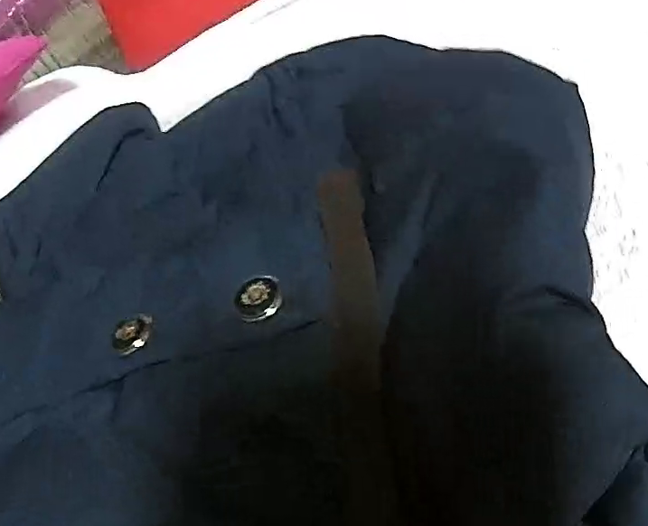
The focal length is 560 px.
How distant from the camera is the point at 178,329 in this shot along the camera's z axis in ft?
0.489

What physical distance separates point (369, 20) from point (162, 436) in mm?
315

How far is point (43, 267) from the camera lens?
26.9 centimetres

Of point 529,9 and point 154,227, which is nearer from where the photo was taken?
point 154,227

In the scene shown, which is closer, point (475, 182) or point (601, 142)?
point (475, 182)

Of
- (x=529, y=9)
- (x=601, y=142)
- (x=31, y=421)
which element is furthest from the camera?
(x=529, y=9)

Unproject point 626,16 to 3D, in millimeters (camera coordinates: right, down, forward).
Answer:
(164, -142, 246)

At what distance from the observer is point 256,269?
0.151 metres

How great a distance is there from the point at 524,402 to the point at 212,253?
100 millimetres

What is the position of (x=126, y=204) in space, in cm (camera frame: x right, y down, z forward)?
(-9.5, -3.2, 26.1)

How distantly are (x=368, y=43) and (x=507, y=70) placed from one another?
0.080 m

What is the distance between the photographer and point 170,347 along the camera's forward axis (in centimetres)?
14.6

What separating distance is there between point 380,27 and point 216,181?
0.181 metres

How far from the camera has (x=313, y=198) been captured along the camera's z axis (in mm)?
162

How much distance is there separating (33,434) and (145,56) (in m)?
0.505

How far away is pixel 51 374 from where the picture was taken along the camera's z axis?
159 mm

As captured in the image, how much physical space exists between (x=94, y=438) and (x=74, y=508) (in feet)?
0.069

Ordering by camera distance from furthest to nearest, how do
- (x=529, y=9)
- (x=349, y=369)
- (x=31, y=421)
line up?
(x=529, y=9) → (x=31, y=421) → (x=349, y=369)

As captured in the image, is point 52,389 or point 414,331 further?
point 52,389

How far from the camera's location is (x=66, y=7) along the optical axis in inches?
29.88

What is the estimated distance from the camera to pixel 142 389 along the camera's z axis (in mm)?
142

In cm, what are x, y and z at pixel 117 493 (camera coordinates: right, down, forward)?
(-5.4, 6.0, 12.9)

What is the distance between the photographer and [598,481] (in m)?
0.083
